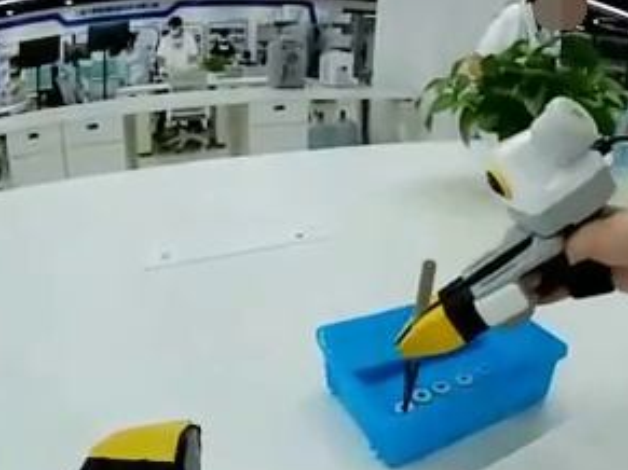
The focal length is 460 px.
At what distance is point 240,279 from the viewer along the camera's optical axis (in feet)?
1.81

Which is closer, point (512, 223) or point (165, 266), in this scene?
point (165, 266)

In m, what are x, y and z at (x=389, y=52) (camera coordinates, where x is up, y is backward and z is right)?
(1.498, -3.484, 0.574)

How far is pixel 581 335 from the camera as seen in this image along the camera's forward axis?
1.302ft

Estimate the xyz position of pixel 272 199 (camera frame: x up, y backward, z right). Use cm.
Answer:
(6.4, -83.9, -7.7)

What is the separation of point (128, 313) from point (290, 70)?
3.20 m

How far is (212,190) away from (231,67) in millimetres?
4798

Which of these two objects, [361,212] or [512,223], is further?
[361,212]

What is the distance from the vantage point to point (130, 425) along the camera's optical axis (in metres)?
0.32

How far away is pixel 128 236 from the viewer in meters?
0.68

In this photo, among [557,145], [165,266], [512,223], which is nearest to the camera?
[557,145]

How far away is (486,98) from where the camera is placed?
29.12 inches

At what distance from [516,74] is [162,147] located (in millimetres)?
4621

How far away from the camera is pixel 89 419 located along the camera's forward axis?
1.061ft

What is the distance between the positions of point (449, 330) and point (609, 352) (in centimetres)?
22.3

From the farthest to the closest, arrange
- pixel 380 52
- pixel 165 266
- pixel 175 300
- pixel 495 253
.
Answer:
pixel 380 52
pixel 165 266
pixel 175 300
pixel 495 253

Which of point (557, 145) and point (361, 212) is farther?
point (361, 212)

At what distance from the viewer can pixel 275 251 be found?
626 mm

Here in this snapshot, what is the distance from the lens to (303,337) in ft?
1.43

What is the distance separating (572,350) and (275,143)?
2611 millimetres

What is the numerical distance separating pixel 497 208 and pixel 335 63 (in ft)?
9.79

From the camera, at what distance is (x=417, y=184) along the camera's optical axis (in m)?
0.91

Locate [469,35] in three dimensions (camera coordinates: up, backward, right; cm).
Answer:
(144.2, -289.0, 106.2)
